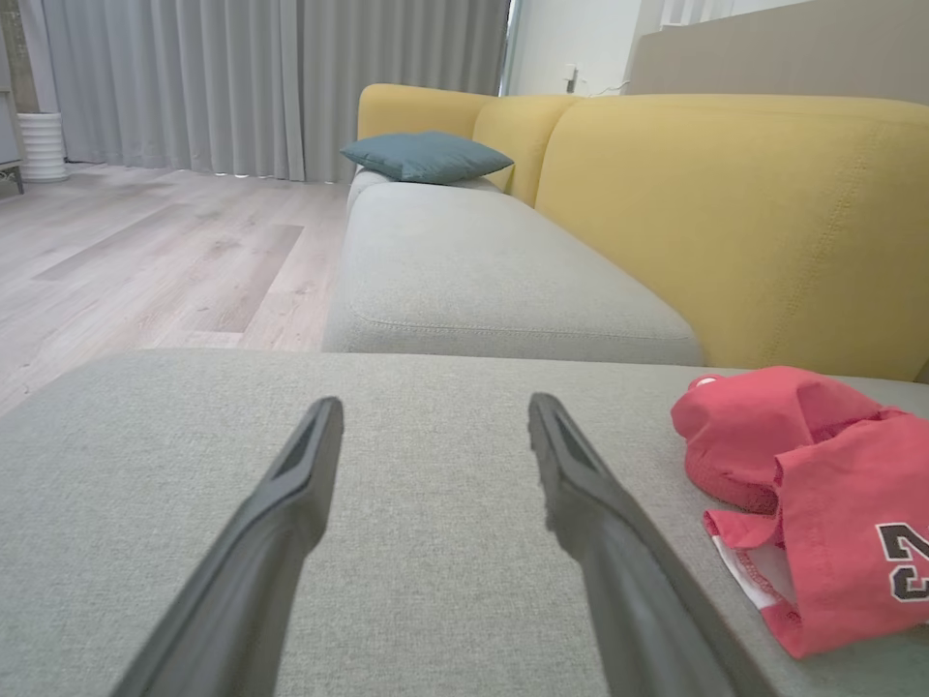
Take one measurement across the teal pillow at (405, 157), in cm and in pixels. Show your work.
Physical size: about 60.2 cm
Edges: (346, 157), (507, 157)
Size in the image = 507 - 346 = 161 px
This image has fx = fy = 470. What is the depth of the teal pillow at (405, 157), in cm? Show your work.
Distance = focal length * physical size / size in the image = 470 * 60.2 / 161 = 175.7 cm
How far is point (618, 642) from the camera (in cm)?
6.3
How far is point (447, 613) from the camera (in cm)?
22.4
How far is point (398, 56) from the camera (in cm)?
321.1
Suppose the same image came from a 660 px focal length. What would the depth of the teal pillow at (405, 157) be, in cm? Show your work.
Distance = focal length * physical size / size in the image = 660 * 60.2 / 161 = 246.8 cm
